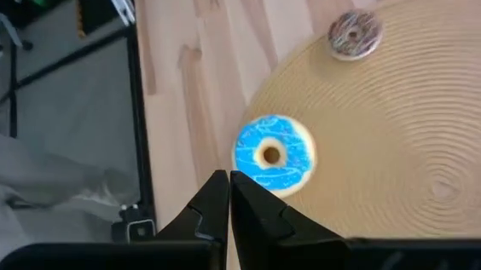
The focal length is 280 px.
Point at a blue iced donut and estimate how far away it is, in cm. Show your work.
Pixel: (273, 151)
Edge pixels: (242, 130), (310, 174)
Apparent size = sqrt((310 - 242)^2 + (174 - 130)^2) = 81 px
Real size ≈ 7.8 cm
Depth = focal length * real size / apparent size = 280 * 7.8 / 81 = 27.0 cm
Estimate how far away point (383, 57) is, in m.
0.266
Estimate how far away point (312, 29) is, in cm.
30.1
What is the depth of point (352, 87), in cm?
27.3
